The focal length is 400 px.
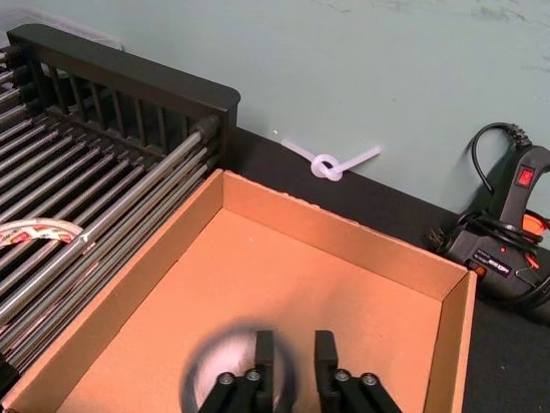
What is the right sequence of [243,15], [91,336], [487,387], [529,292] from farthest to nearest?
1. [243,15]
2. [529,292]
3. [487,387]
4. [91,336]

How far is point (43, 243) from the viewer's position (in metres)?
0.283

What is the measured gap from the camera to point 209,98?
0.292 m

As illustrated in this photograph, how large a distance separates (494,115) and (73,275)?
0.987 feet

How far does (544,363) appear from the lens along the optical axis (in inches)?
10.16

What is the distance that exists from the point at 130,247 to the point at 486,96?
26.9cm

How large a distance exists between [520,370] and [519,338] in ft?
0.084

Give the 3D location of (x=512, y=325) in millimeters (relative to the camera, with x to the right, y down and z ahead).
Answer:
(172, 86, 278)

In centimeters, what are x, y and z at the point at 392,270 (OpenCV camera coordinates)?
(8.7, 4.7, 29.0)

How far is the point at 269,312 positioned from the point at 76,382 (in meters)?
0.122

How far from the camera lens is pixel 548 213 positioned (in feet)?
1.037

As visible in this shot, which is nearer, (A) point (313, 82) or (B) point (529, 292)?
(B) point (529, 292)

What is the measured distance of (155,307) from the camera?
26.0cm

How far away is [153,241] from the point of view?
0.250m

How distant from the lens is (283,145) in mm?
408

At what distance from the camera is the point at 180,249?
0.288 meters

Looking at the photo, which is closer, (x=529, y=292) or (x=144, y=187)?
(x=144, y=187)
